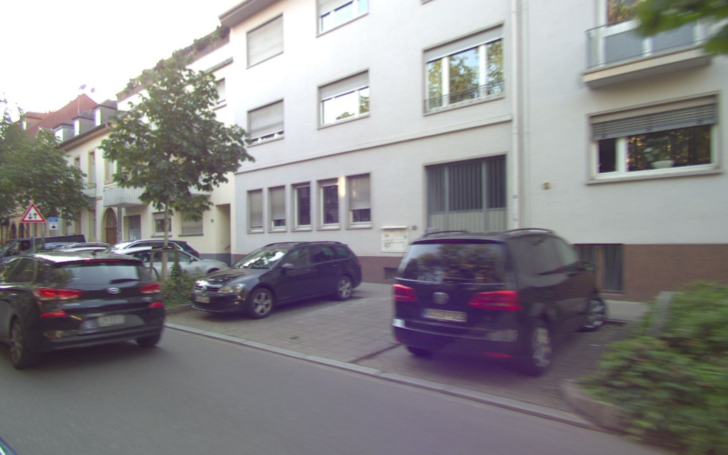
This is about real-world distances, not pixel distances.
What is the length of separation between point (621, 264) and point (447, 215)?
432cm

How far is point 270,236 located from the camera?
16.7 meters

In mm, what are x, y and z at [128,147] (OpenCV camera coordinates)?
(-6214, -2050, 11099)

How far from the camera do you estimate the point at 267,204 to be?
16820 mm

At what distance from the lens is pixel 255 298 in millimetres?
8433

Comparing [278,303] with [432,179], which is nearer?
[278,303]

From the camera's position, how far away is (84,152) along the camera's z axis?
2923cm

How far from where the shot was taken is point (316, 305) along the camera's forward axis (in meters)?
10.0

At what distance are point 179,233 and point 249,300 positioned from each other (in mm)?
14596

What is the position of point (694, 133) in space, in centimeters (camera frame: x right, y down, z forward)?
(923, -255, 1261)

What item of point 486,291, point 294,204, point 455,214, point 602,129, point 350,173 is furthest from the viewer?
point 294,204

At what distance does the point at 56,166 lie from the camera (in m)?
17.4

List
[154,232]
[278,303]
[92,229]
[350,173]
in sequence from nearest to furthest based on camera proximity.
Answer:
1. [278,303]
2. [350,173]
3. [154,232]
4. [92,229]

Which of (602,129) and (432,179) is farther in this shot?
(432,179)

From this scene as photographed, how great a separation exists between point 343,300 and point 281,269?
7.00ft

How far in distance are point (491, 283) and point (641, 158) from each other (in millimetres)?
11946

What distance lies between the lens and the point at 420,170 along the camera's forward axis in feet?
41.1

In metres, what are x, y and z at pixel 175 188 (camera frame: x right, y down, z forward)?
(-4.34, -0.88, 9.73)

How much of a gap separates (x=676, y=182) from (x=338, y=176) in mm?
9076

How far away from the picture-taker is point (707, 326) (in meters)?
4.28

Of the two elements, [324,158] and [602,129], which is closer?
[602,129]

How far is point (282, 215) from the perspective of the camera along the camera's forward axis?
53.8 feet

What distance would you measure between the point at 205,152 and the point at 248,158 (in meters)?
1.16
